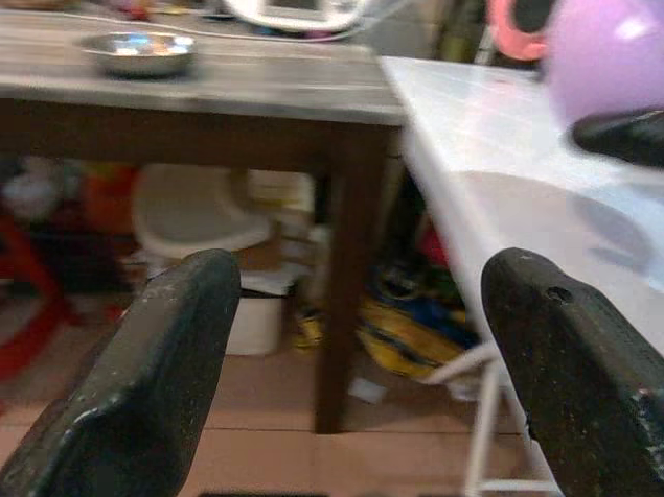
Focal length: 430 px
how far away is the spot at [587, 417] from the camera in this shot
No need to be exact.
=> around 6 cm
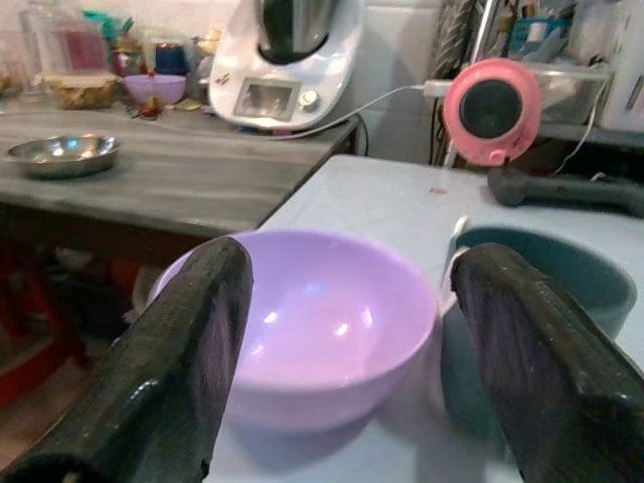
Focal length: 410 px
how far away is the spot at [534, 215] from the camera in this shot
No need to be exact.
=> around 49 cm
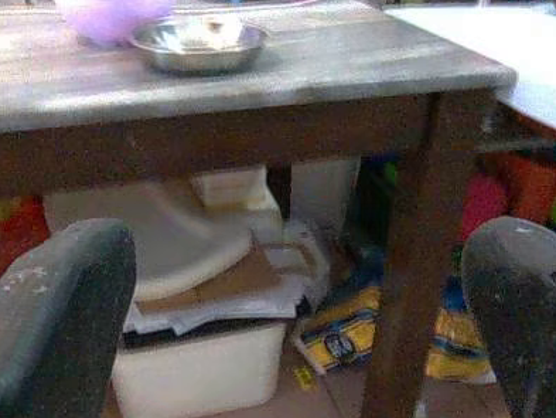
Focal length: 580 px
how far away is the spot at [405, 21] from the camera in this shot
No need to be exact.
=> around 74 cm
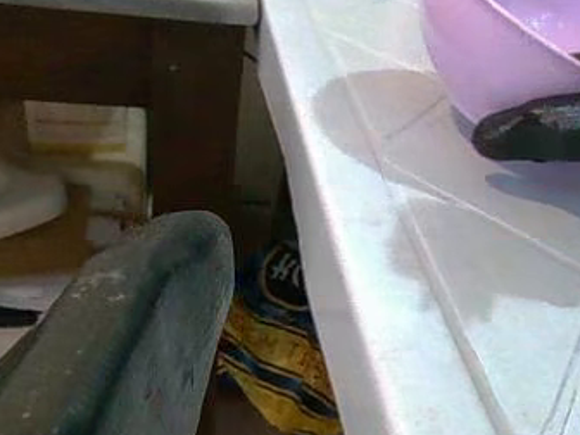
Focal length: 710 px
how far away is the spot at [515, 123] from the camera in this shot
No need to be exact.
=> around 25 cm
